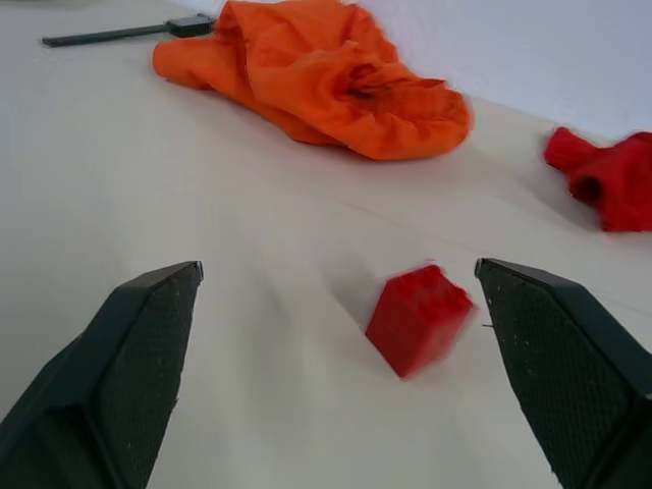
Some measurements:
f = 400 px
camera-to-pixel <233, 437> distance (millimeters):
147
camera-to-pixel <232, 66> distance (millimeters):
379
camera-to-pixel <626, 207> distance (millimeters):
327
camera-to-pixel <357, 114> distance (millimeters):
321
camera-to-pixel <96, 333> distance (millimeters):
64
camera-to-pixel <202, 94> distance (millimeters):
430
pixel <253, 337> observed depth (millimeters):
189
